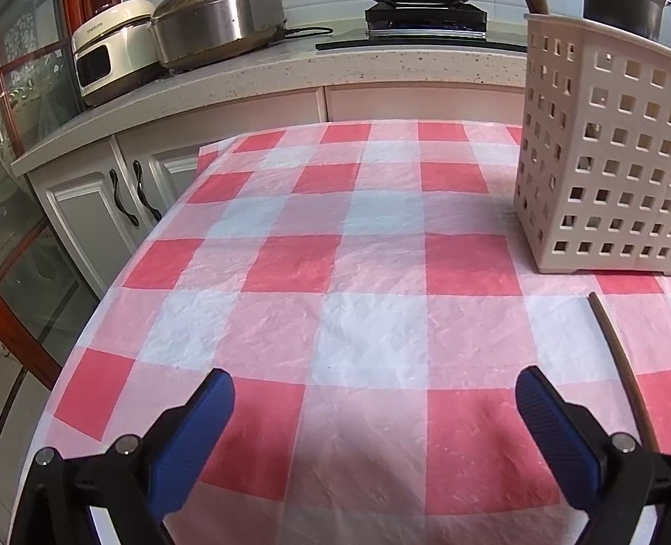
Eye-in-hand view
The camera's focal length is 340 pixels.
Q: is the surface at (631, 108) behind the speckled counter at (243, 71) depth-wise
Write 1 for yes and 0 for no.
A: 0
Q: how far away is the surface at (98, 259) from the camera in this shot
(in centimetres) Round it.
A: 72 centimetres
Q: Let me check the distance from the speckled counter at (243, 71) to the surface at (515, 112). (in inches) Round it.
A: 14 inches
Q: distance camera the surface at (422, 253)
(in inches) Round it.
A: 8 inches
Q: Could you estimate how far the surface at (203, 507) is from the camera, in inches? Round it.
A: 5 inches
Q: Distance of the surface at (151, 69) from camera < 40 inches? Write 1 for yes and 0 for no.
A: 1
